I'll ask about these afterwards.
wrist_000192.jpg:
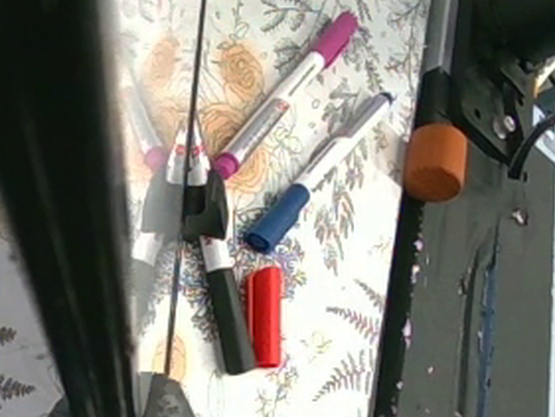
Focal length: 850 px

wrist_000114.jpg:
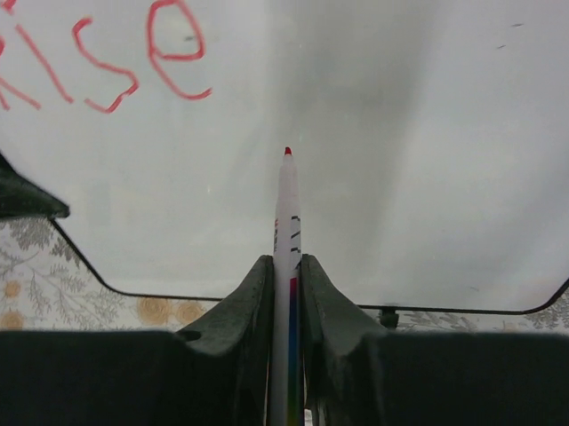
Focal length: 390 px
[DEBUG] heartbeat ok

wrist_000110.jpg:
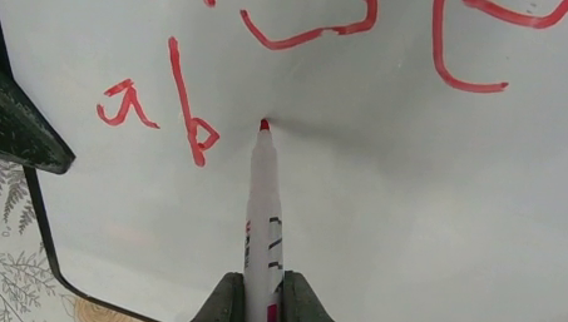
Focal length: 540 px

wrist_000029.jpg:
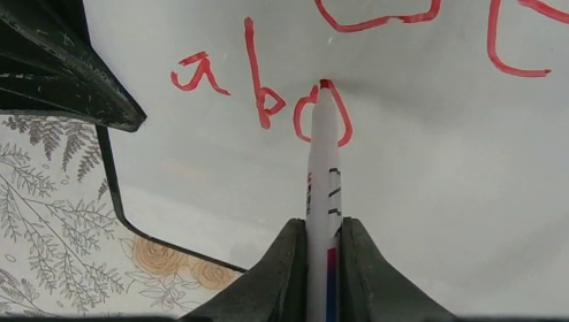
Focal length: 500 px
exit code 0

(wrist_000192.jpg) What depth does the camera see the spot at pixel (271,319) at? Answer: Estimated at 34.4 centimetres.
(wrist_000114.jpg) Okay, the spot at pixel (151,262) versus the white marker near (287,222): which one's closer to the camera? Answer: The white marker near (287,222) is closer.
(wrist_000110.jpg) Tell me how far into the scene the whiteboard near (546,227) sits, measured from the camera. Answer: Approximately 18.1 centimetres.
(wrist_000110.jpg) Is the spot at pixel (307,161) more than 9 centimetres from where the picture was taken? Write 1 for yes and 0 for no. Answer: 1
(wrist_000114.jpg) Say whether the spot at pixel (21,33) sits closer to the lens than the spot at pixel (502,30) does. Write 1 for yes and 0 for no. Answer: 0
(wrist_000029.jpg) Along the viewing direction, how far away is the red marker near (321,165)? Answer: Somewhere near 14.8 centimetres.
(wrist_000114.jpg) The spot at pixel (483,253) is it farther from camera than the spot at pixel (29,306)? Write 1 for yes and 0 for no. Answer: 0
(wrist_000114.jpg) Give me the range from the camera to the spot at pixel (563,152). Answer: 20.4 centimetres.
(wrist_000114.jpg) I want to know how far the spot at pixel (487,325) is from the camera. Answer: Its depth is about 36.7 centimetres.
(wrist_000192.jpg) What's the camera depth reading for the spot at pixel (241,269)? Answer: It's about 35.4 centimetres away.
